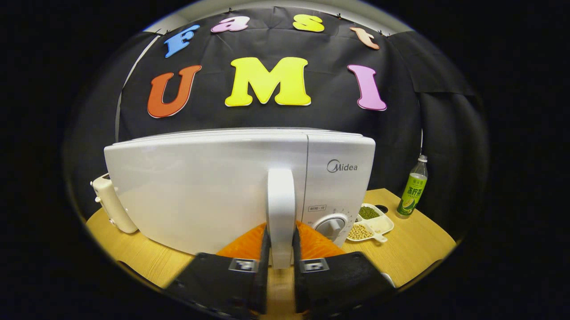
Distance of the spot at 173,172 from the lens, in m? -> About 0.104 m.
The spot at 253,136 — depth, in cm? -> It's roughly 10.1 cm from the lens.
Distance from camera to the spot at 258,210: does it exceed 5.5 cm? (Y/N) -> Y
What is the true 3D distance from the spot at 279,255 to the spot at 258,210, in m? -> 0.057 m
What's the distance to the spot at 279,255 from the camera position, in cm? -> I'd estimate 10.9 cm.
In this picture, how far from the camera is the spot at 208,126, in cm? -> Somewhere near 48.8 cm.
